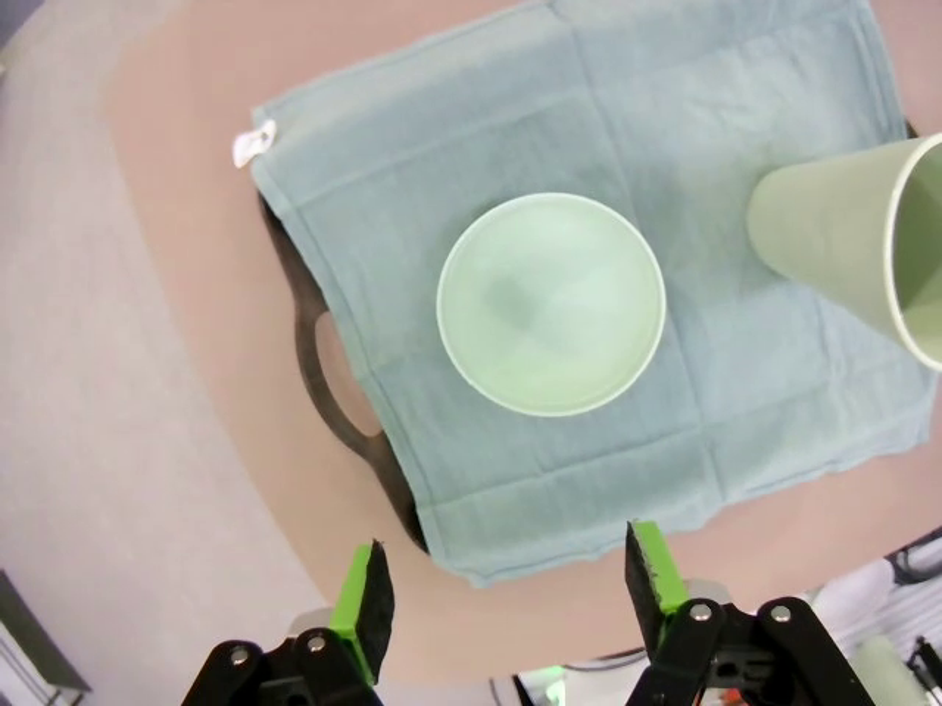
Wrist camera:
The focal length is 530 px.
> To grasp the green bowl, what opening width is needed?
~0.115 m
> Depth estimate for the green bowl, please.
~0.305 m
